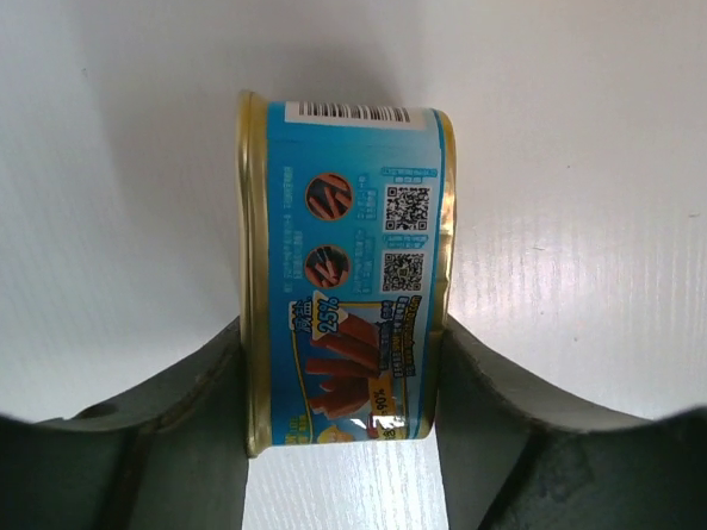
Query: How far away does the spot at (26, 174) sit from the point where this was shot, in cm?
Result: Maybe 14.9 cm.
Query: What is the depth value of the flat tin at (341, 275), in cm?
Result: The camera is 10.7 cm from the flat tin at (341, 275).
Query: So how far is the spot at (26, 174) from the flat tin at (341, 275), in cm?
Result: 11.6 cm or so.
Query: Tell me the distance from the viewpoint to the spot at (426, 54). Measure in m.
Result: Looks like 0.147 m.
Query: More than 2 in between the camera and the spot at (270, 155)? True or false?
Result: true
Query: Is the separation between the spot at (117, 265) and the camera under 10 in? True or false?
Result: true
